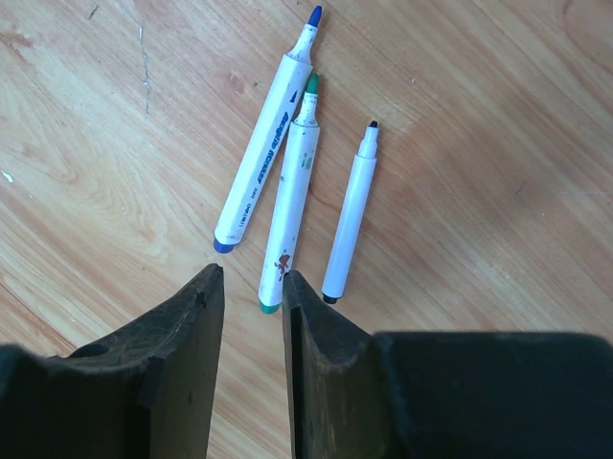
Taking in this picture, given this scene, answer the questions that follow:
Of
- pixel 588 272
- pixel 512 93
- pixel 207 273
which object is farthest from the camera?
pixel 588 272

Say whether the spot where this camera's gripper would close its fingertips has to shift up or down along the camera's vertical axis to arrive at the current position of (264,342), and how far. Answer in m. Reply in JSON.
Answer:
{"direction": "down", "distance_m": 0.044}

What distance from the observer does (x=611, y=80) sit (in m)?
0.156

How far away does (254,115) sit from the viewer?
7.00 inches

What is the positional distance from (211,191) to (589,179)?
157 millimetres

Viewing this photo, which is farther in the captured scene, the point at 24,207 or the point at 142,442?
the point at 24,207

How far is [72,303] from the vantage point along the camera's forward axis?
9.19 inches

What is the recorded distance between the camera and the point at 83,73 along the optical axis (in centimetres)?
18.2

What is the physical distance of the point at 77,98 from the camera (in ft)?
0.612

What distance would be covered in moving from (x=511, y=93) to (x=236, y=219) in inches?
4.78

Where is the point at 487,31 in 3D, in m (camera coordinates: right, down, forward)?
(0.065, -0.072, 0.155)

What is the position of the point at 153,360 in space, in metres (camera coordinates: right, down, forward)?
(-0.025, 0.021, 0.065)

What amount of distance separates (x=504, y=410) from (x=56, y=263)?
9.84 inches

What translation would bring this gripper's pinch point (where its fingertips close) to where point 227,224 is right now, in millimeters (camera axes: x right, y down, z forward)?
(-17, -20, 39)

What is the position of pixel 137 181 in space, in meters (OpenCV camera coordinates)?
(-0.084, -0.024, 0.197)

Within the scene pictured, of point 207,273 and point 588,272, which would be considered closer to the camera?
point 207,273

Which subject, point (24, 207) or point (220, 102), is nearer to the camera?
point (220, 102)

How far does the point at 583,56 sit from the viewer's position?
0.154 m

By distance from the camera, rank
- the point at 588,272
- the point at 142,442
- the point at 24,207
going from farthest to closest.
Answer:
the point at 24,207 → the point at 588,272 → the point at 142,442

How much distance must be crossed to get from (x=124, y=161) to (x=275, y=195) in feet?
0.255

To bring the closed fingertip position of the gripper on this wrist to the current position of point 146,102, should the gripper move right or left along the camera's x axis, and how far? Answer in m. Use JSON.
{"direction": "left", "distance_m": 0.054}

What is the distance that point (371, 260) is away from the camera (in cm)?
19.4

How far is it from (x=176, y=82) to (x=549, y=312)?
19.4 cm

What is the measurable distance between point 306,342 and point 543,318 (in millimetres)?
154

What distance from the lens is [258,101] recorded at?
17.5cm

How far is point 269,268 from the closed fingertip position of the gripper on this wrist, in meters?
0.044

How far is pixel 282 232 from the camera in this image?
18.5cm
